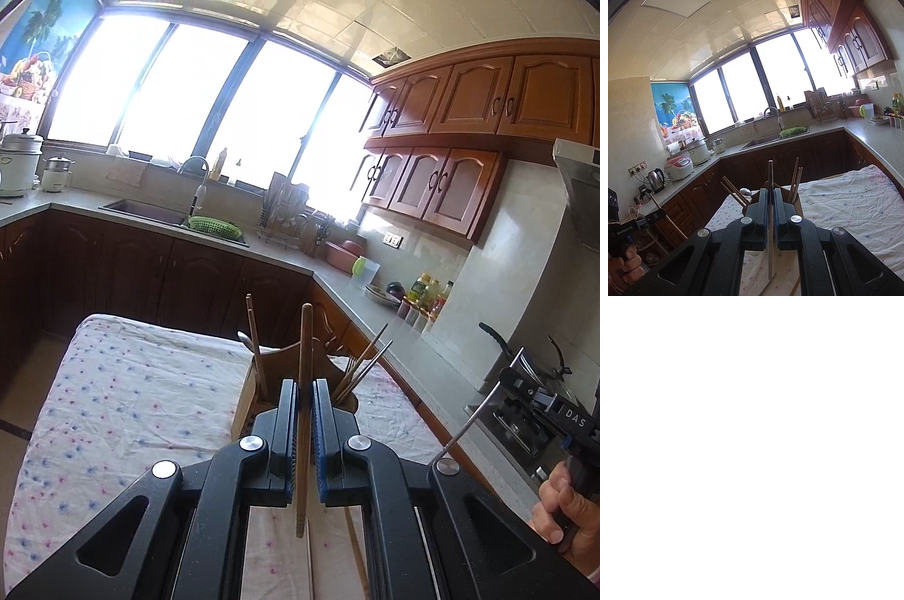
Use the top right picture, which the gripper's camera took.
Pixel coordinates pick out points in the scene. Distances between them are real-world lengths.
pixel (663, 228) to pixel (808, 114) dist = 6.4 feet
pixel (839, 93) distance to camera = 5.2 feet
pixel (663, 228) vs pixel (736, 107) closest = pixel (663, 228)
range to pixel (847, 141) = 3.5 feet
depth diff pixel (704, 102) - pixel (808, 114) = 2.4 feet
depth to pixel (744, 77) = 6.6 feet
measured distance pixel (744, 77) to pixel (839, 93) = 4.7 feet
